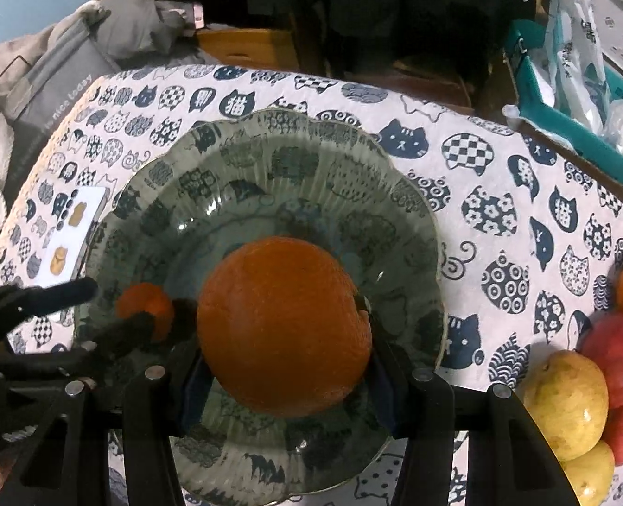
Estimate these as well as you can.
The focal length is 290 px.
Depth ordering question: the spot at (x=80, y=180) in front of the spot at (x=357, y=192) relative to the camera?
nope
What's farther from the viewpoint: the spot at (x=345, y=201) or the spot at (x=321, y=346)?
The spot at (x=345, y=201).
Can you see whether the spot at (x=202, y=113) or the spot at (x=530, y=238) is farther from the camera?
The spot at (x=202, y=113) is the more distant one.
